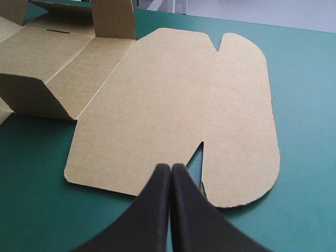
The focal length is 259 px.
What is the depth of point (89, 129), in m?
0.362
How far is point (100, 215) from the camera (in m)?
0.269
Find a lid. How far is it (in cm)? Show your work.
Location: (173, 94)
Endpoints: (91, 102), (274, 126)
Apparent size = sqrt((274 - 91)**2 + (126 - 102)**2) = 185 px
Physical size ~ 28.0 cm
Depth = focal length * physical size / apparent size = 259 * 28.0 / 185 = 39.2 cm
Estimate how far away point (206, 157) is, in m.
0.332
